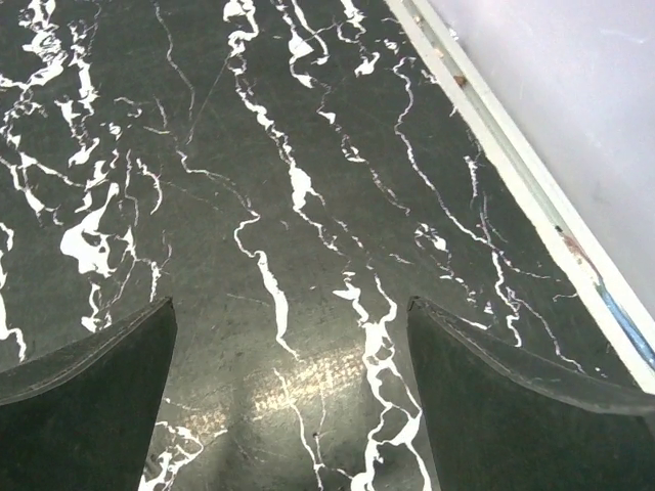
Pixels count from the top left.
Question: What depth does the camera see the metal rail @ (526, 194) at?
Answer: About 0.261 metres

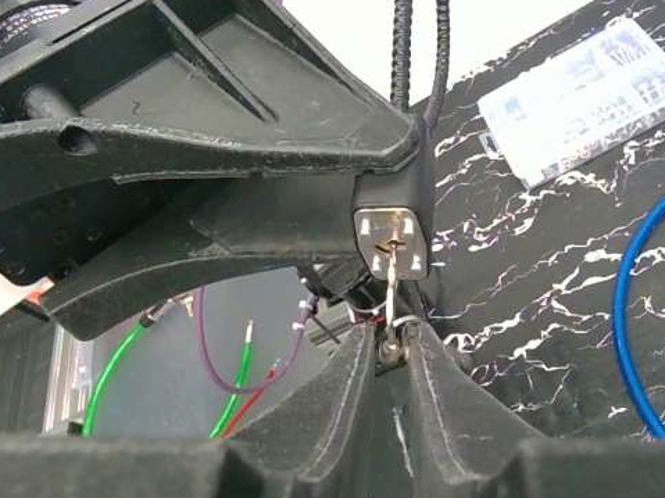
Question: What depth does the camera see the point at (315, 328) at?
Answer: About 0.730 metres

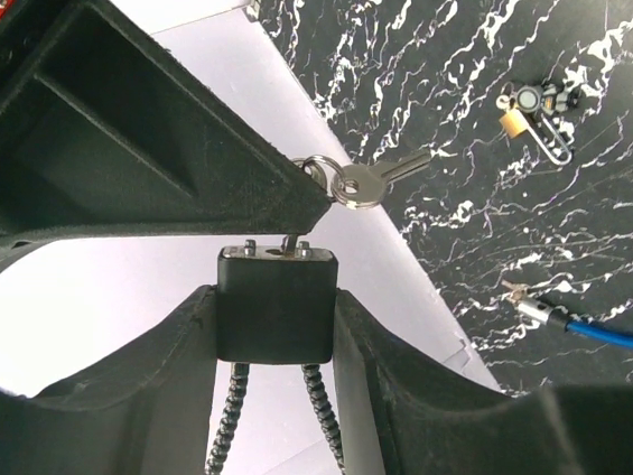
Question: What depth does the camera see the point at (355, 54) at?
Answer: About 0.737 metres

